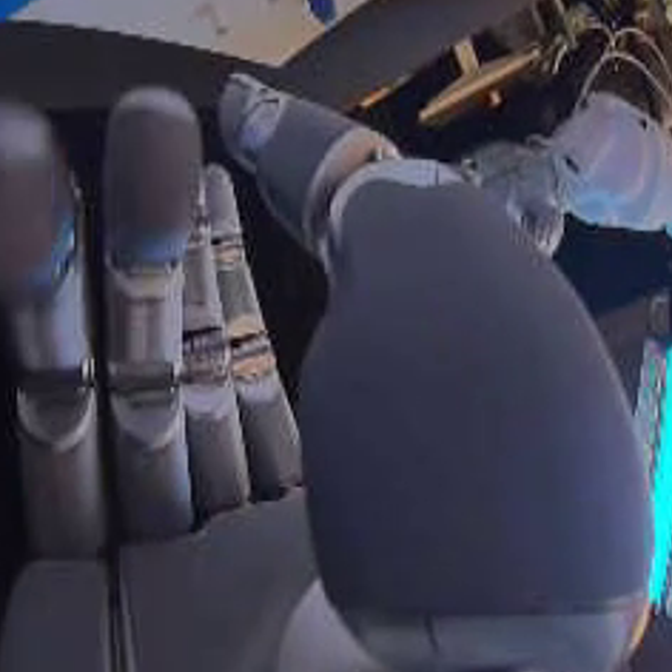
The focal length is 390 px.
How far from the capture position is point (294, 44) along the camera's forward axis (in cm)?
33.2

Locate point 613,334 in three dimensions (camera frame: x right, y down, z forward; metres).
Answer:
(1.909, 0.046, 2.273)

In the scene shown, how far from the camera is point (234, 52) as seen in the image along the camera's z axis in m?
0.288

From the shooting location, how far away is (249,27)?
0.857 feet

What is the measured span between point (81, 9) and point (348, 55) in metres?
0.373

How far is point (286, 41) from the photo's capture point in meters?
0.320

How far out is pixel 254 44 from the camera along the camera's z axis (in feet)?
0.962

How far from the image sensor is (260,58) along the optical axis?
0.323 meters

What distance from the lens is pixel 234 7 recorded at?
8.92 inches

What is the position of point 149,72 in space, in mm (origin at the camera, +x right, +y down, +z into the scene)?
(-153, -170, 259)

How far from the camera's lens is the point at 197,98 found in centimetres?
35.0

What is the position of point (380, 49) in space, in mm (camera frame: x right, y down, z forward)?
(66, -321, 478)

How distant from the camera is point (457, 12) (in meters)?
0.451
